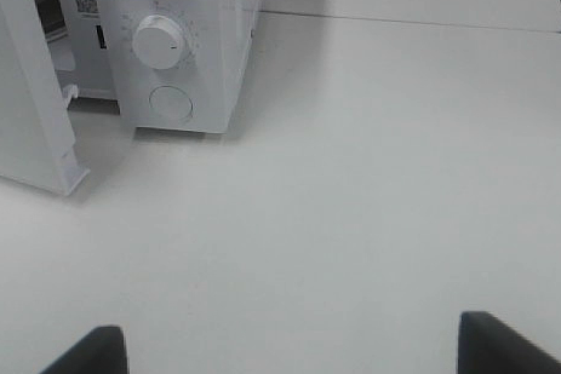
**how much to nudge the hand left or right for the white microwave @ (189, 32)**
6.4 centimetres left.

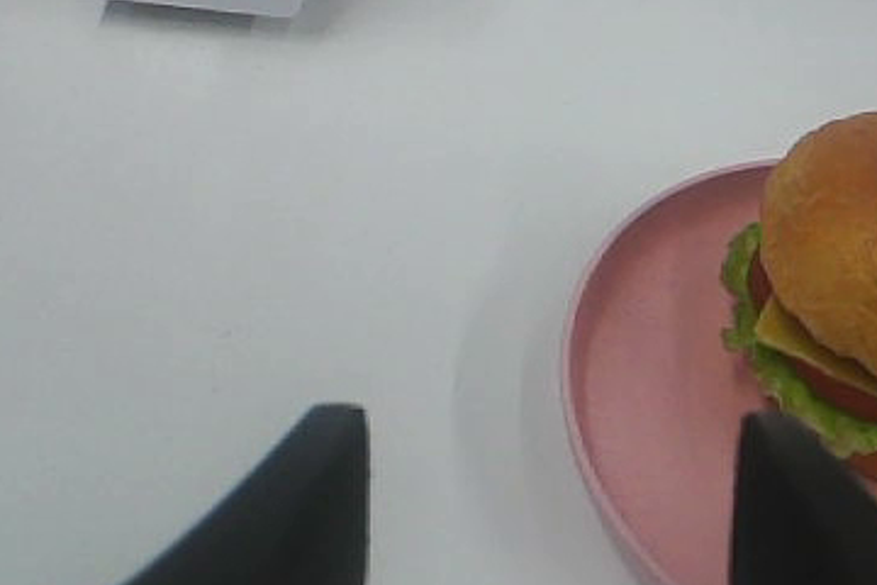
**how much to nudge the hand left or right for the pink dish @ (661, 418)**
3.6 centimetres right.

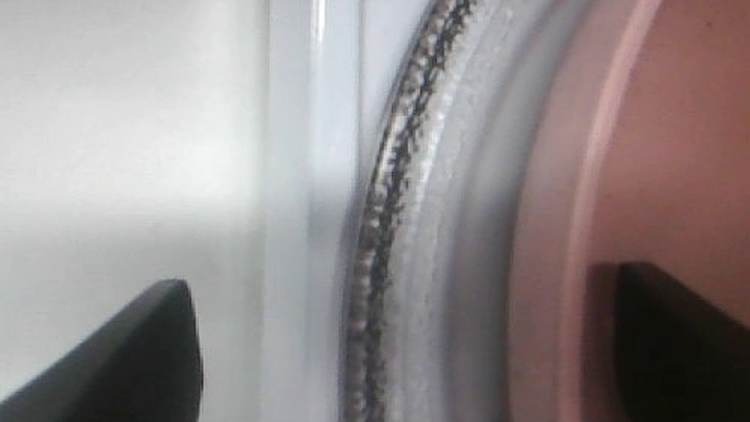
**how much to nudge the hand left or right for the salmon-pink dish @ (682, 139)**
5.2 centimetres right.

